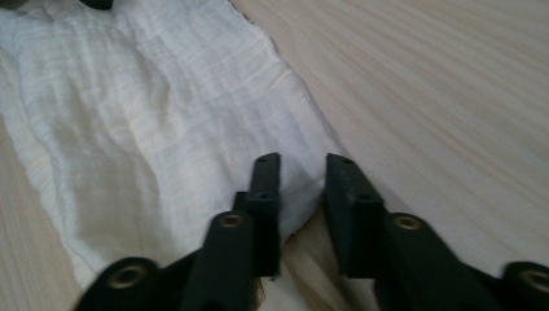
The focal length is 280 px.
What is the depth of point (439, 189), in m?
0.11
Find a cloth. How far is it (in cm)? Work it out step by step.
Position in the image: (162, 110)
Edge pixels: (17, 153), (305, 86)
Apparent span = √((305 - 17)² + (153 - 86)²) = 296 px
Actual span ≈ 15.6 cm
Distance from the camera = focal length × actual span / apparent span = 280 × 15.6 / 296 = 14.8 cm
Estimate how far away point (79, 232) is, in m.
0.09
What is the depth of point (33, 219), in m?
0.14
